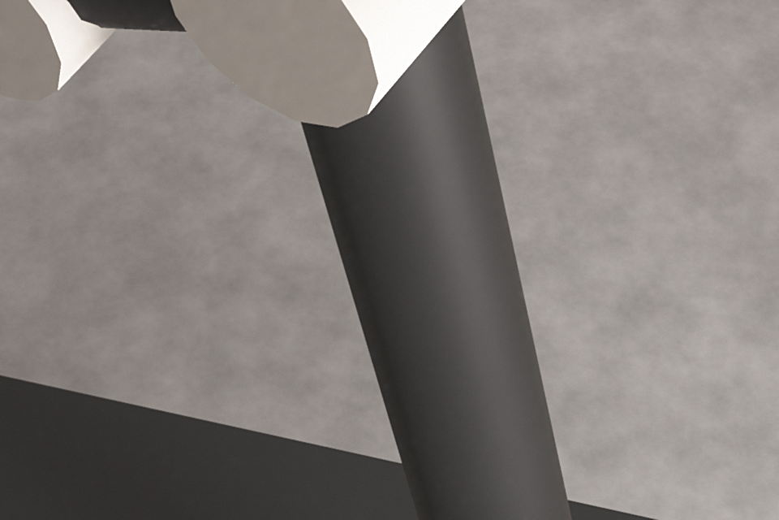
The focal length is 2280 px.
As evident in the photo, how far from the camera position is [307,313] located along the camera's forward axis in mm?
2463

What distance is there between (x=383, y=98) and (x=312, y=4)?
2.32 inches

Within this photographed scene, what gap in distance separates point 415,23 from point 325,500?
2.122ft

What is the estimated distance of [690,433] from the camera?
7.790ft

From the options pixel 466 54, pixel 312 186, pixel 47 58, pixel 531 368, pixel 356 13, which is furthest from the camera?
pixel 312 186

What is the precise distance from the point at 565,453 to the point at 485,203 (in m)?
1.627

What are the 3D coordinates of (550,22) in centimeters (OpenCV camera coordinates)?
(19.1, -28.2, 270.8)

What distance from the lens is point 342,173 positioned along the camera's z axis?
0.730m

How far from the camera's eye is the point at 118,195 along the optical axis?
2.556m

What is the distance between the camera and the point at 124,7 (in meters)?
0.740

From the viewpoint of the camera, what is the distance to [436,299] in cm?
76.8

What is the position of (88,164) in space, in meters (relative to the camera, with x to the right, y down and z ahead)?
(-0.342, -0.108, 2.582)

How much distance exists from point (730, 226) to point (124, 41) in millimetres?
743

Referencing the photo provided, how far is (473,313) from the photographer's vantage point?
779 mm

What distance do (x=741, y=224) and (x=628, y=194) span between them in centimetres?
13.0

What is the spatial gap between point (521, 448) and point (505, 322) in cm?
6.6

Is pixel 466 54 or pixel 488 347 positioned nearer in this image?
pixel 466 54

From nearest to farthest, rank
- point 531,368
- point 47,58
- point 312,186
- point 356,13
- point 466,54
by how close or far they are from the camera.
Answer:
point 356,13
point 466,54
point 47,58
point 531,368
point 312,186

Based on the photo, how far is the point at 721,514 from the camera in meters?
2.318

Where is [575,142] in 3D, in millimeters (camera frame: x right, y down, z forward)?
(213, -134, 2601)

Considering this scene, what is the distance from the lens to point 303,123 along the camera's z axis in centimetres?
72.9

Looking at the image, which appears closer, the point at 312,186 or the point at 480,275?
the point at 480,275
